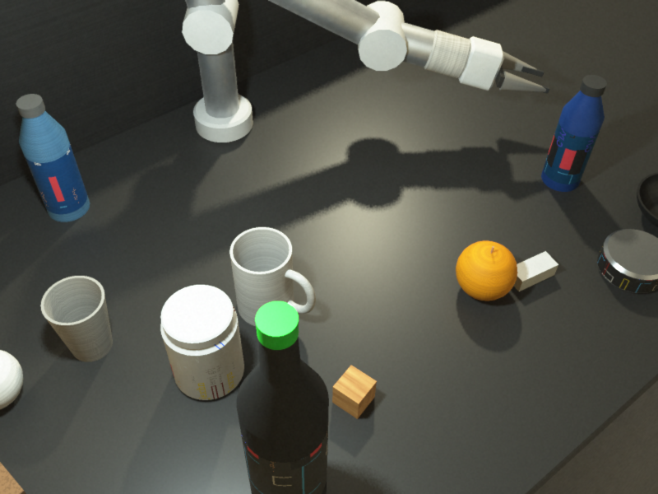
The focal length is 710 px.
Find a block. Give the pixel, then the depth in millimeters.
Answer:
(535,270), 890 millimeters

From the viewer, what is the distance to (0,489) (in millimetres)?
695

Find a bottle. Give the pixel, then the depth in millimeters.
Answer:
[51, 161], 883 millimeters

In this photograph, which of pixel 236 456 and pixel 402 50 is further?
pixel 402 50

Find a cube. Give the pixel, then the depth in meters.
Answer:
(354, 391), 0.759 meters

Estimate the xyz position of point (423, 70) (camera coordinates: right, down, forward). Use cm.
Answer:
(16.2, -30.0, 120.4)

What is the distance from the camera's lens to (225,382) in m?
0.769

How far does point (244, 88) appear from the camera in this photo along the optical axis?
1.164m

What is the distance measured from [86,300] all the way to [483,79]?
611 mm

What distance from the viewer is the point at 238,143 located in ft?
3.520

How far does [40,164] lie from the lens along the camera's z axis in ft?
2.896

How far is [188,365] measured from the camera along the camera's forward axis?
73.0 centimetres

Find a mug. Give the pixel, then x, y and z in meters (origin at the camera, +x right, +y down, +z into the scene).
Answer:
[268, 284], at (-0.068, 0.042, 0.792)

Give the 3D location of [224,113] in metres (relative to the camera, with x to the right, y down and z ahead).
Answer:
(-0.156, -0.198, 1.050)

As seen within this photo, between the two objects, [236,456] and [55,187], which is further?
[55,187]

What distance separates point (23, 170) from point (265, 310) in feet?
2.195

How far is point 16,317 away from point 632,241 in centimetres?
77.4

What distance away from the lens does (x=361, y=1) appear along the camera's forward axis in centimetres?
124.5

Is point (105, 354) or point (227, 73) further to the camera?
point (227, 73)

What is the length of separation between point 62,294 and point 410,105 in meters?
0.619

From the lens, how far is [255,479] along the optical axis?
2.090 ft
